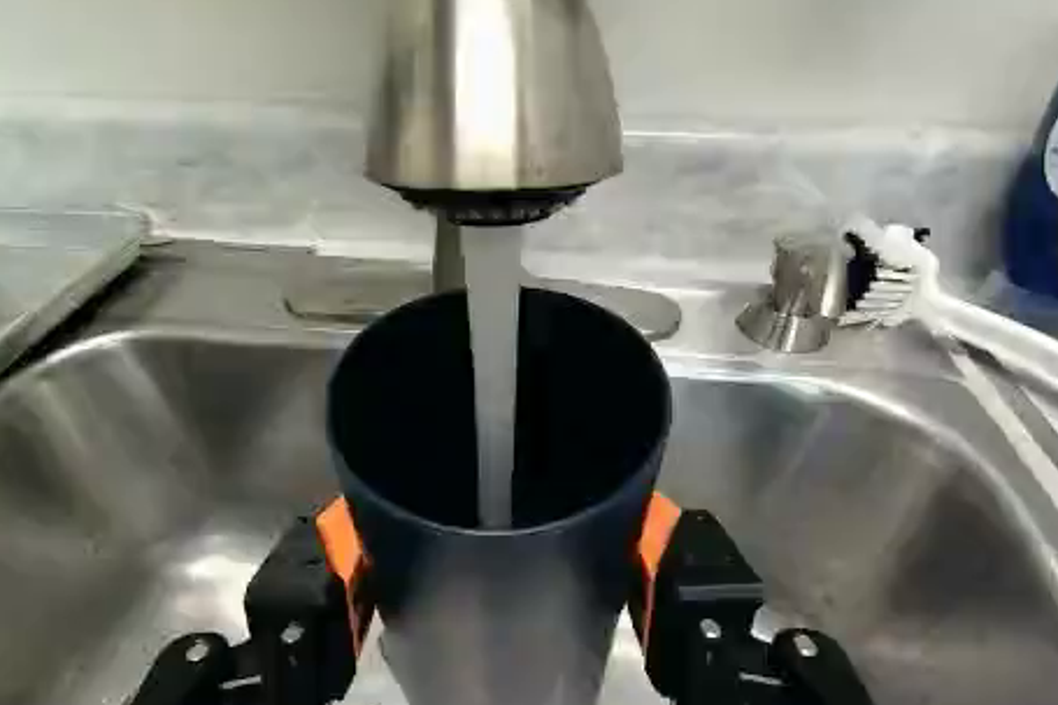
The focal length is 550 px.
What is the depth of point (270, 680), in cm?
11.2
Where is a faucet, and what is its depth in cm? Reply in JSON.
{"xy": [796, 310], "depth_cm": 32.4}
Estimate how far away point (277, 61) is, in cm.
38.4
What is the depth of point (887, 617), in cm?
32.7
